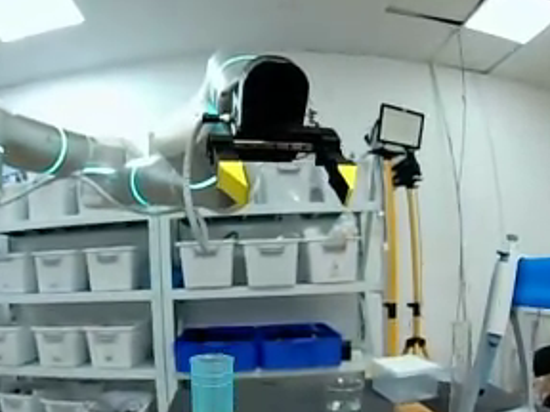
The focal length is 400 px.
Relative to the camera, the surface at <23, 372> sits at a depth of 6 feet.
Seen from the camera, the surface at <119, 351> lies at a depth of 6 feet.
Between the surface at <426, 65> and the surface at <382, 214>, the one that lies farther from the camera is the surface at <426, 65>.
